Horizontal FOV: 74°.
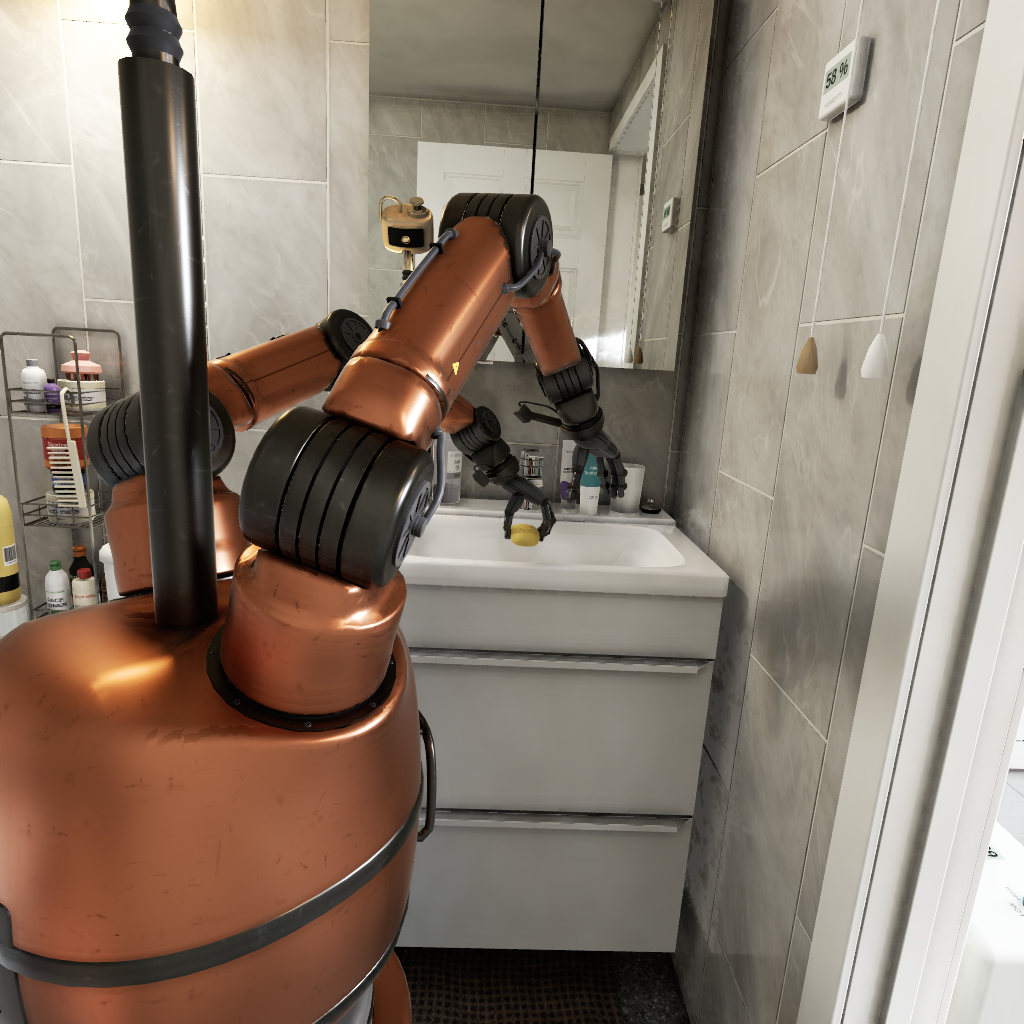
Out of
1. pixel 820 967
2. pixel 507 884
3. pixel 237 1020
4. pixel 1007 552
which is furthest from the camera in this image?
pixel 507 884

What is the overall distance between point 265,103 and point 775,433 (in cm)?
117.2

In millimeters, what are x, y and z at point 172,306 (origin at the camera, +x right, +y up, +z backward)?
(-267, 161, -528)

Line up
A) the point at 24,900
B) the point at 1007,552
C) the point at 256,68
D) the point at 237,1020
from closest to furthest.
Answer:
the point at 24,900, the point at 237,1020, the point at 1007,552, the point at 256,68

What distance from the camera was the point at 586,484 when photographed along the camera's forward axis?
1.413m

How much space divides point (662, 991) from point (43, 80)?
2.179m

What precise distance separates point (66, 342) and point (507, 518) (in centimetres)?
102.9

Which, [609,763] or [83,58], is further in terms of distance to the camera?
[83,58]

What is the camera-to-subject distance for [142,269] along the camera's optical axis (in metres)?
0.520

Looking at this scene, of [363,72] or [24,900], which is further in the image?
[363,72]

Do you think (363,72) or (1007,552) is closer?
(1007,552)

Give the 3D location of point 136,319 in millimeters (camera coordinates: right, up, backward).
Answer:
(-298, 153, -533)

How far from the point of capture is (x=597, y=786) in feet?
3.921

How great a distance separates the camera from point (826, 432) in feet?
2.871

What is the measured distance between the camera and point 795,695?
925 millimetres

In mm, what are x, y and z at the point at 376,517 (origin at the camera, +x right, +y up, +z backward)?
(-90, -4, -445)

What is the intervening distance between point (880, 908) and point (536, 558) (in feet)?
2.688

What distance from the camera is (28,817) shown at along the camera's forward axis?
0.461m

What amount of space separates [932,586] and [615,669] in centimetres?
55.6

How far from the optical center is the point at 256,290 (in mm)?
1418

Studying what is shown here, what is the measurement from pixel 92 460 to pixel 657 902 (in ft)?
3.912

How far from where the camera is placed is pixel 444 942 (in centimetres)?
126.2

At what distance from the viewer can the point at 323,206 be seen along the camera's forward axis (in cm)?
138.4
